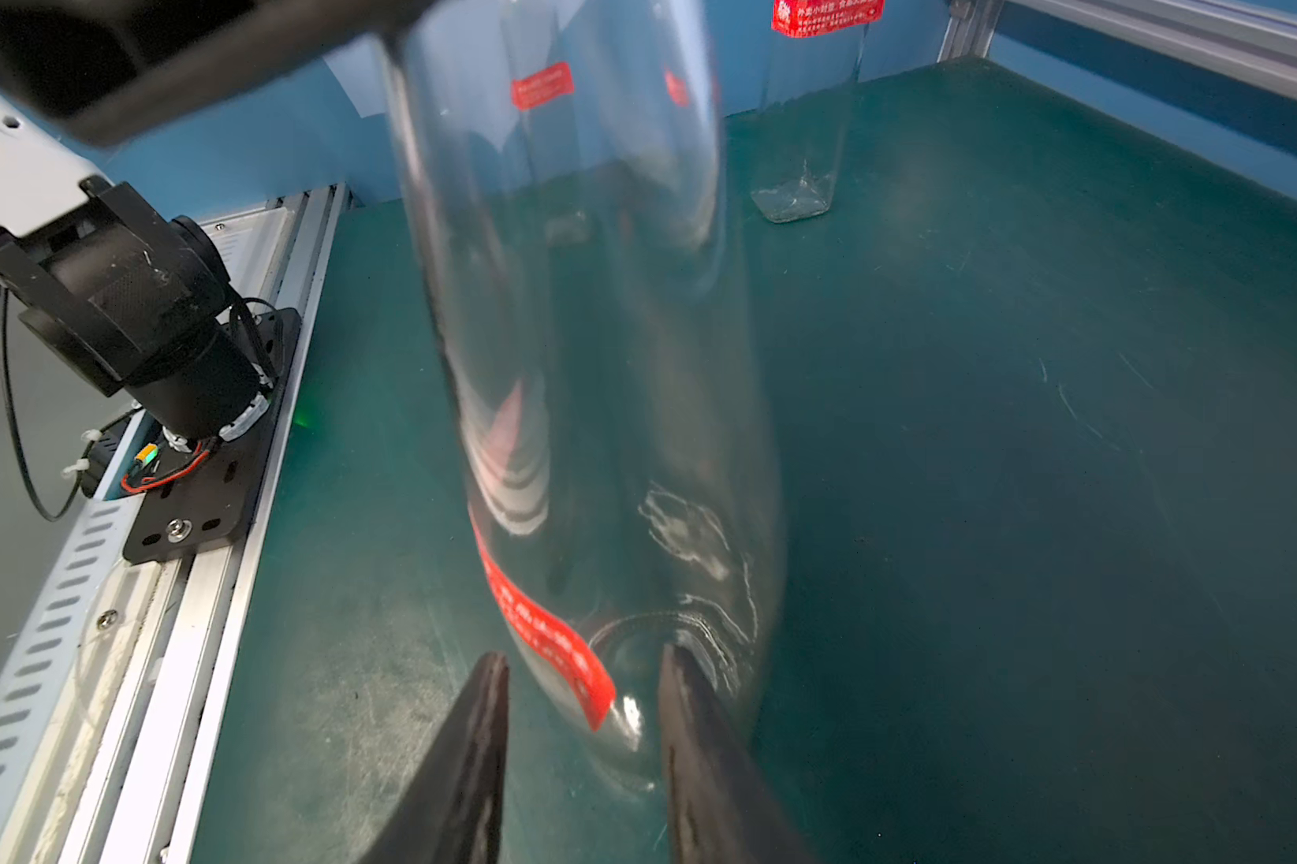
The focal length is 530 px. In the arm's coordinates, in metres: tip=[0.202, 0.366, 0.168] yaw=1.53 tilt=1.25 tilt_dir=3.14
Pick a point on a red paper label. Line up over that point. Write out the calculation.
Red paper label: at (827, 13)
Where the gripper would land: (619, 832)
Offset right in the picture ≈ 0.159 m
Offset up in the picture ≈ 0.365 m
Picture right, in the arm's axes = (cos(yaw), sin(yaw)) = (cos(1.53), sin(1.53)) = (0.041, 0.999)
Picture up, in the arm's axes = (-sin(yaw), cos(yaw)) = (-0.999, 0.041)
Move = offset right · picture right + offset up · picture up = 0.159 · (0.041, 0.999) + 0.365 · (-0.999, 0.041) = (-0.358, 0.174) m
Target = tip + move = (0.202, 0.366) + (-0.358, 0.174) = (-0.156, 0.540) m
Length of the move = √((-0.358)² + 0.174²) = 0.398 m
Lined up already (within 0.02 m)? 0.398 ≥ 0.02, so no
